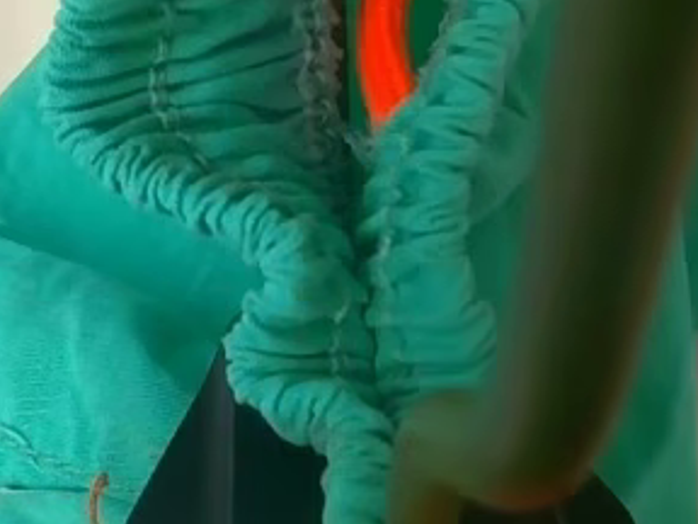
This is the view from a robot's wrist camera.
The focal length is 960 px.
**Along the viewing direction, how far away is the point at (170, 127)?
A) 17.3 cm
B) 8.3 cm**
B)

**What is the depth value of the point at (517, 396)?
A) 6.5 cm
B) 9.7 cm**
A)

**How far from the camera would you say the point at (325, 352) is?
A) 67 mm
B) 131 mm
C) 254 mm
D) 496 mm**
A)

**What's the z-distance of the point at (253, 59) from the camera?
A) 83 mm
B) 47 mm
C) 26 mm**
A)

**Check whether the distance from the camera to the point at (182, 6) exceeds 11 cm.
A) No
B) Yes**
A)

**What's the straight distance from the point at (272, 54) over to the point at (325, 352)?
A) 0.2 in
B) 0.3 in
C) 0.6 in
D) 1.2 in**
D)

